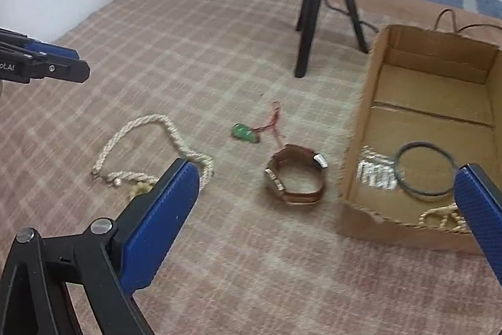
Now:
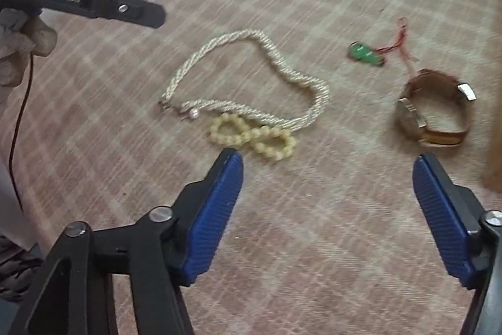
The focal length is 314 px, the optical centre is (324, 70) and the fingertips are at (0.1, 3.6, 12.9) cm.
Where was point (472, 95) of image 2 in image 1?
[325, 163]
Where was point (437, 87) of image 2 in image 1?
[300, 157]
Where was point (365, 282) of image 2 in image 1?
[246, 305]
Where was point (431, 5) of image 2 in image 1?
[305, 86]
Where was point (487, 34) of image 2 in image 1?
[351, 108]
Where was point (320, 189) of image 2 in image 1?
[208, 238]
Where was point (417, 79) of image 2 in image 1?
[281, 153]
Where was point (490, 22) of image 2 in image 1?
[357, 96]
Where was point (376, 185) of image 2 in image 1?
[250, 234]
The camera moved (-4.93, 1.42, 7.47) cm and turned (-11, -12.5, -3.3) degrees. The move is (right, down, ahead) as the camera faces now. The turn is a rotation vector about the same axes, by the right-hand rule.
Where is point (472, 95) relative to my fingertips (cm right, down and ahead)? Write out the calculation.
Match in image 1: (325, 163)
Lens distortion: too large to triangulate
Depth ~ 21.3 cm
Right of the camera ~ 11.0 cm
Down from the camera ~ 1.8 cm
From the fingertips = (right, down, depth) - fingertips = (11.0, 1.8, 21.3) - (0.1, 3.6, 12.9) = (10.9, -1.8, 8.4) cm
Between the fingers? no
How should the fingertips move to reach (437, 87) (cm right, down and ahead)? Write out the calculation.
Match in image 1: (300, 157)
Lens distortion: too large to triangulate
Depth ~ 23.3 cm
Right of the camera ~ 8.8 cm
Down from the camera ~ 1.3 cm
From the fingertips = (right, down, depth) - fingertips = (8.8, 1.3, 23.3) - (0.1, 3.6, 12.9) = (8.7, -2.3, 10.4) cm
Between the fingers? no
